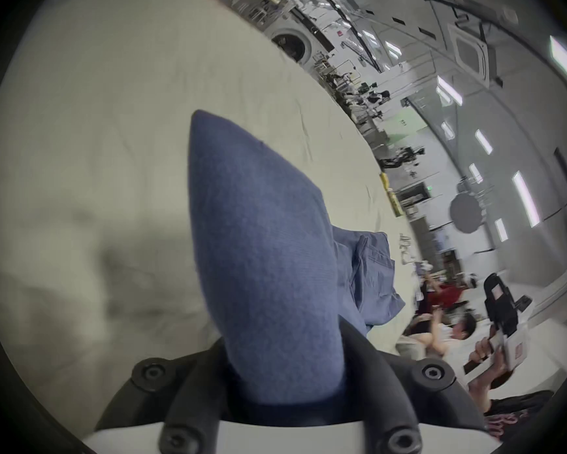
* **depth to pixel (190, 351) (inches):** 3.5
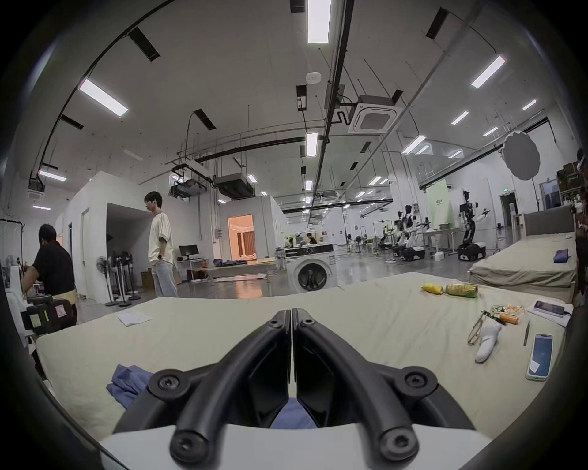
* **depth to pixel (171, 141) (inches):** 198.2
